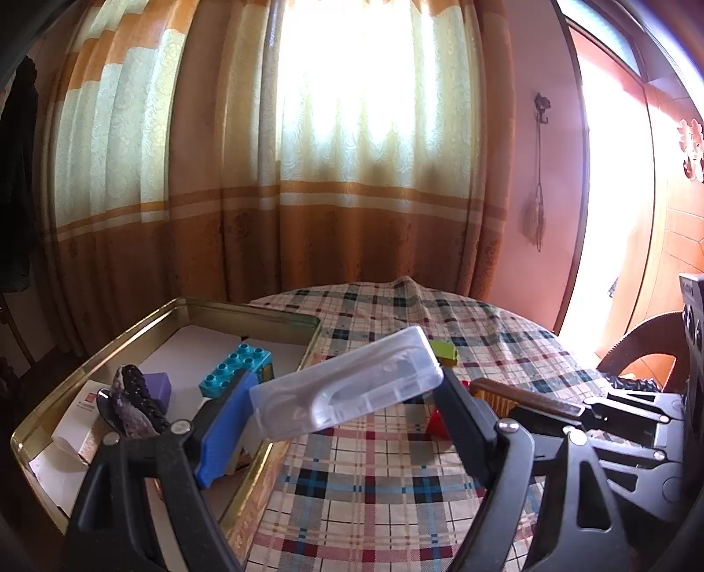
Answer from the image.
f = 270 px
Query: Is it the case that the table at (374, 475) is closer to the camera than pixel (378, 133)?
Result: Yes.
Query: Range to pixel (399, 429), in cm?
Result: 21.1 cm.
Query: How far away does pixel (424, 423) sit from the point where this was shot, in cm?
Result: 21.5 cm.
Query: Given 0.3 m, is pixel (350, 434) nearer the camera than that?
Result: Yes.
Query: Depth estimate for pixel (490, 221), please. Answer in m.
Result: 0.616 m.
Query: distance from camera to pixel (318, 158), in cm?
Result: 64.9 cm.
